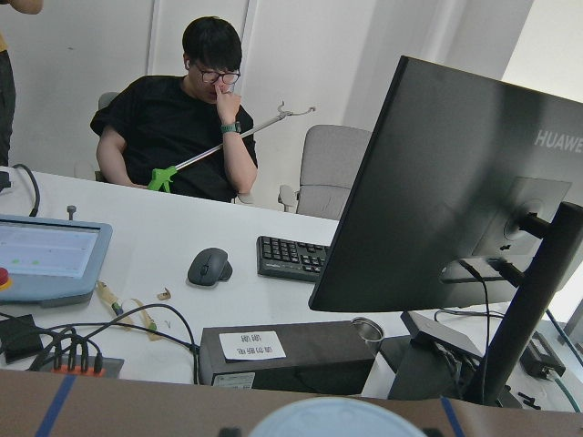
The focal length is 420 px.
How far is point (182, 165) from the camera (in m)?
1.361
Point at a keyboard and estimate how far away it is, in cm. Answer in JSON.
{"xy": [282, 259], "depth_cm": 86.0}
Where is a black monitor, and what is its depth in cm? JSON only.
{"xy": [470, 154], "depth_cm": 47.2}
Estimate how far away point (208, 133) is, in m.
1.457
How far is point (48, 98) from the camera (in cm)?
205.5
